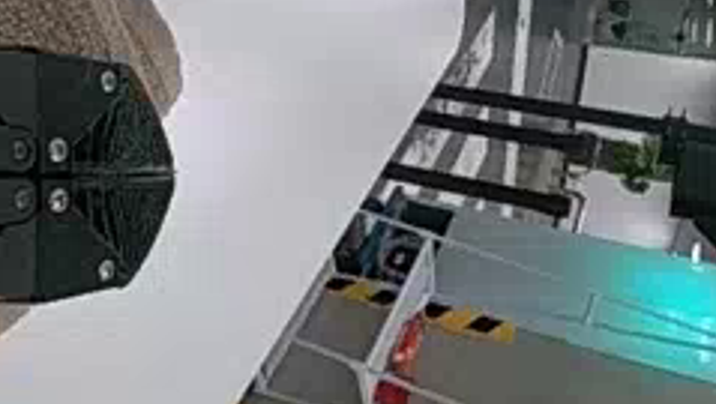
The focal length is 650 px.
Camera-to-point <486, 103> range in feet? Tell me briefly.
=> Maybe 6.6 feet.
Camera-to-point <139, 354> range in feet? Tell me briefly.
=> Maybe 1.0 feet.
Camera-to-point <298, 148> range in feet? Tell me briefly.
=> Maybe 1.3 feet.
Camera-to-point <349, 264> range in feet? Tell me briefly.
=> Maybe 8.5 feet.
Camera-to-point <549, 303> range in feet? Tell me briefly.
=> Maybe 7.7 feet.
